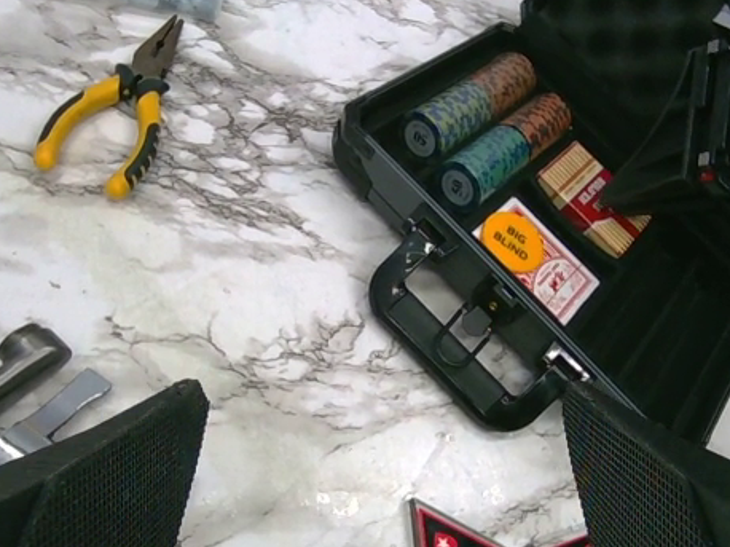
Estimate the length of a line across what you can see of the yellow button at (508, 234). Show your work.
Real size ≈ 4.8 cm
Edge pixels: (490, 216), (539, 265)
Apparent size = √((539 - 490)² + (265 - 216)²) = 69 px
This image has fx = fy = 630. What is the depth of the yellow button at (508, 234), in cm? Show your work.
Depth = focal length × real size / apparent size = 630 × 4.8 / 69 = 43.8 cm
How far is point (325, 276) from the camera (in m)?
0.403
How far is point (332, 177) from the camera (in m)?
0.440
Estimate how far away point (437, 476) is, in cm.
37.3
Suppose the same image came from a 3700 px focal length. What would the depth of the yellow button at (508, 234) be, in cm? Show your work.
Depth = focal length × real size / apparent size = 3700 × 4.8 / 69 = 257.4 cm
